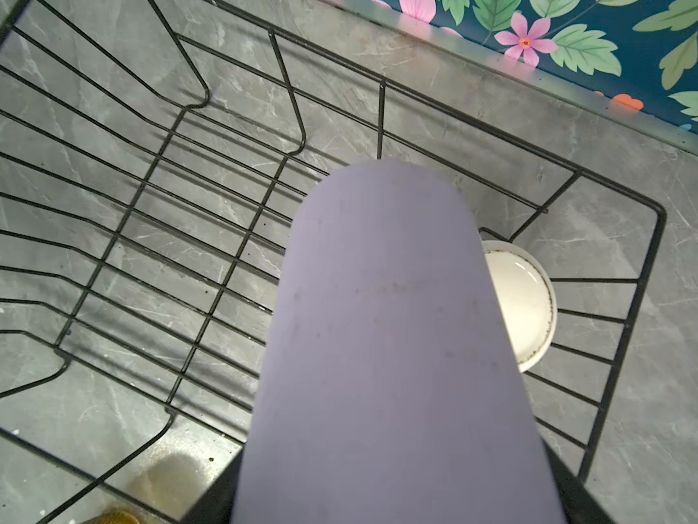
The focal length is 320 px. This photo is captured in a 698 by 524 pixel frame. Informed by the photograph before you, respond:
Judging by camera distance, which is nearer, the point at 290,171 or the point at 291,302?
the point at 291,302

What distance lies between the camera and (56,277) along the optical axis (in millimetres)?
345

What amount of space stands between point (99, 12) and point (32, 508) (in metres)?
0.451

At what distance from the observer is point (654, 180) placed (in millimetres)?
291

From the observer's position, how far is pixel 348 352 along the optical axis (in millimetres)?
70

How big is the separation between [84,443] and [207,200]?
0.750 ft

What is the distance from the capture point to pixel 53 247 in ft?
1.144

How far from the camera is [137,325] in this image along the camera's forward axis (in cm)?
33.0

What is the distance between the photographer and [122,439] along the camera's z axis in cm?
32.3

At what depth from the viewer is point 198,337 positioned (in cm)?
31.6

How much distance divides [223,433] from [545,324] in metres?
0.284

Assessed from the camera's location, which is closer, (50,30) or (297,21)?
(297,21)

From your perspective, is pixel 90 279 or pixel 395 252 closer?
pixel 395 252

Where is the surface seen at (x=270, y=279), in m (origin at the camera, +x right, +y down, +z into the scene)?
(-0.071, 0.015, 0.318)

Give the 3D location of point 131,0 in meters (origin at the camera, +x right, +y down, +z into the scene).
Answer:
(-0.230, -0.263, 0.378)

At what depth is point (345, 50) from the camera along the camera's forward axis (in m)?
0.344

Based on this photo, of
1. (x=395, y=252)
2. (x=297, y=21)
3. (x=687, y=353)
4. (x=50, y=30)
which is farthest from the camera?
(x=50, y=30)

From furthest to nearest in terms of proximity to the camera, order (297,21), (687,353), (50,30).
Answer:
(50,30), (297,21), (687,353)

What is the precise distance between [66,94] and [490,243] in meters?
0.438

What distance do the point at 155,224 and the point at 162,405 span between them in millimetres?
157

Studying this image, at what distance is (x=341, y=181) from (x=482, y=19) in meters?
0.329

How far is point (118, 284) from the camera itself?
336mm

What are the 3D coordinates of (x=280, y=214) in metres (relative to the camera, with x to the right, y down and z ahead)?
(-0.059, -0.040, 0.302)
